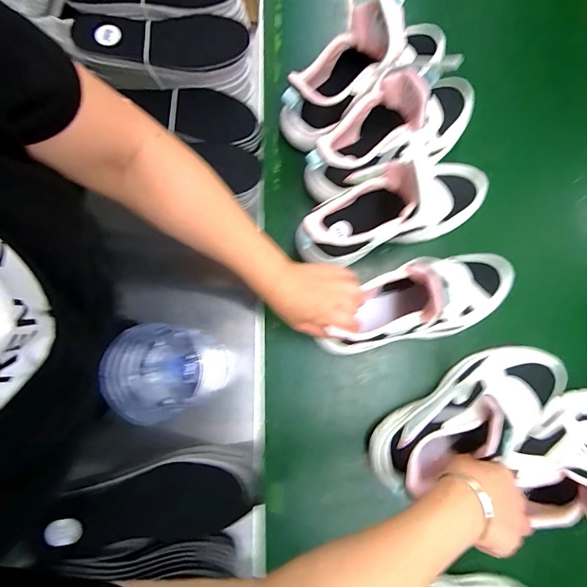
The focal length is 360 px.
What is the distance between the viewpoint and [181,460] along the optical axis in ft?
1.388

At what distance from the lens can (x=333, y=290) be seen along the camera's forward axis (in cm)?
39.7

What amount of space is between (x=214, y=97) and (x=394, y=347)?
1.369 ft

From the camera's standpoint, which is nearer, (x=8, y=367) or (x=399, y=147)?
(x=8, y=367)

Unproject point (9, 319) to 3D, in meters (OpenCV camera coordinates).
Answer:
(-0.137, 0.013, 0.190)

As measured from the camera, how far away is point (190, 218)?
1.102 feet

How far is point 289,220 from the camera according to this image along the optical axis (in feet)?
1.799

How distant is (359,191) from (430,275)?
0.141 m

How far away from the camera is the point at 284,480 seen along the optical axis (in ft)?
1.549

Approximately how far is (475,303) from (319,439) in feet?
0.898

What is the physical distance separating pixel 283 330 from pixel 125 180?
10.97 inches

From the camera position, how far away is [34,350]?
217 millimetres

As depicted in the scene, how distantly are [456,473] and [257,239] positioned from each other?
297 mm

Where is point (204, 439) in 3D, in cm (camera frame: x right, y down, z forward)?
(-10.4, 17.4, 44.4)

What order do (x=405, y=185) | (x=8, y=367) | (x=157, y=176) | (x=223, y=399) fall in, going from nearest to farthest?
(x=8, y=367), (x=157, y=176), (x=405, y=185), (x=223, y=399)

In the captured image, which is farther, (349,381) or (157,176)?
(349,381)

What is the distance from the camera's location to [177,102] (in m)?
0.494

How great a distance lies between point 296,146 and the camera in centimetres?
53.1

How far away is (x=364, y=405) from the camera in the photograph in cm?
48.3

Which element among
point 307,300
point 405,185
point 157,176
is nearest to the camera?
point 157,176

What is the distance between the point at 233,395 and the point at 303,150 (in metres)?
0.360

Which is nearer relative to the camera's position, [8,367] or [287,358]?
[8,367]

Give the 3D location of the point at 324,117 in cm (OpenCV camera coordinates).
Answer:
(4.6, -24.2, 49.2)
